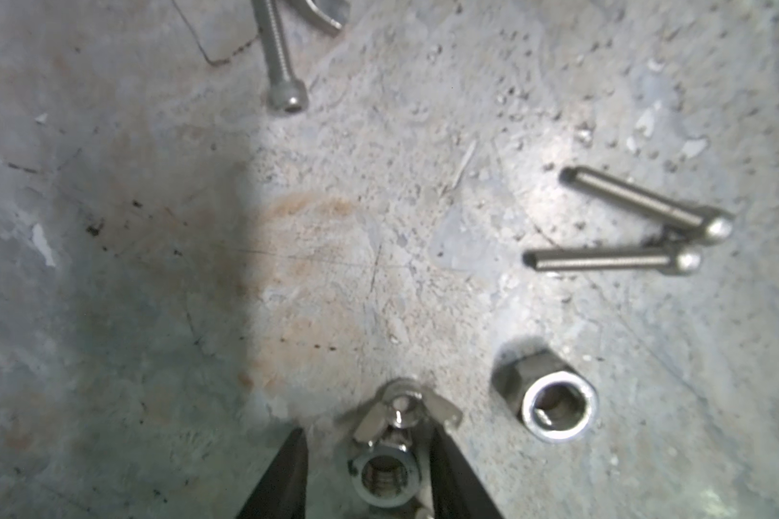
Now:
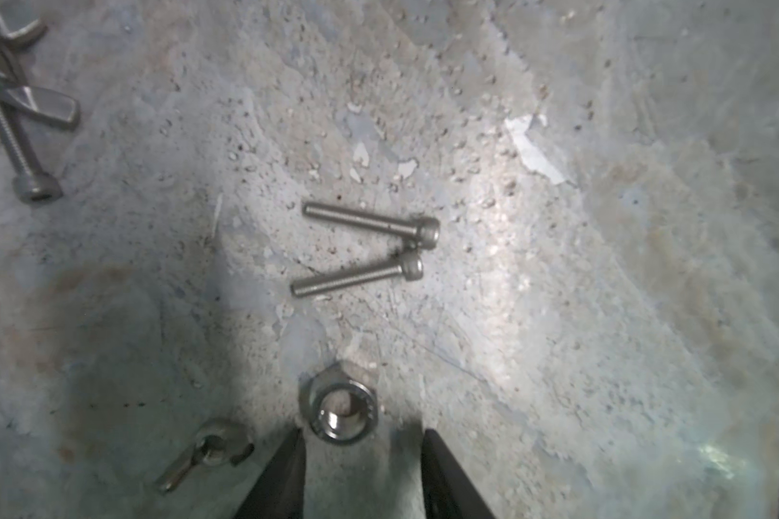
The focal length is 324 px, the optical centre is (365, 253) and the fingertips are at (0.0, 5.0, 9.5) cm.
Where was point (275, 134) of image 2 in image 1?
[555, 82]
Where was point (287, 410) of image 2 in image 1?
[481, 385]
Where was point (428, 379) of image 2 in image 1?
[642, 384]
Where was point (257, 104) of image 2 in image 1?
[545, 43]
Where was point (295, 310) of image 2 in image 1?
[520, 282]
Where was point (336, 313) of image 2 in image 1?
[564, 294]
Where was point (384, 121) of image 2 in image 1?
[685, 88]
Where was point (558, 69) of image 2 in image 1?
out of view
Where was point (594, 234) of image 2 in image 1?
out of view
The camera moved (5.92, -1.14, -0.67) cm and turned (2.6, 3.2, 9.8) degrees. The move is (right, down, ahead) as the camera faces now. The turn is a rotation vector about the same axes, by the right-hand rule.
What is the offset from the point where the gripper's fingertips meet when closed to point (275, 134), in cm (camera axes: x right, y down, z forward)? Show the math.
Match in image 1: (555, 82)
Lens distortion: small
Without the rotation = (555, 82) rotated by (-2.6, -3.2, -9.8) degrees = (499, 78)
Parallax in x = 499 − 275 = 224 px
Pixels from centre = 499 − 365 = 134 px
Depth = (focal length × move right − pixels from centre × move ahead) ÷ parallax = (324 × 5.92 − 134 × (-0.67)) ÷ 224 = (1918.08 − (-89.78)) ÷ 224 = 2007.86 ÷ 224 = 9.0 cm
Right of the camera ≈ -2.5 cm
Down from the camera ≈ -3.1 cm
From the fingertips = (right, down, depth) − fingertips = (-2.5, -3.1, 9.0) − (0.0, 5.0, 9.5) = (-2.5, -8.1, -0.5) cm
Is that point where the fingertips would close? no
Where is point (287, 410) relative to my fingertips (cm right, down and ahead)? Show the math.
Match in image 1: (481, 385)
Lens distortion: small
Without the rotation = (481, 385) rotated by (-2.6, -3.2, -9.8) degrees = (485, 379)
Parallax in x = 485 − 287 = 198 px
Pixels from centre = 485 − 365 = 120 px
Depth = (focal length × move right − pixels from centre × move ahead) ÷ parallax = (324 × 5.92 − 120 × (-0.67)) ÷ 198 = (1918.08 − (-80.4)) ÷ 198 = 1998.48 ÷ 198 = 10.1 cm
Right of the camera ≈ -2.4 cm
Down from the camera ≈ 4.6 cm
From the fingertips = (right, down, depth) − fingertips = (-2.4, 4.6, 10.1) − (0.0, 5.0, 9.5) = (-2.4, -0.4, 0.6) cm
Is that point where the fingertips would close? maybe
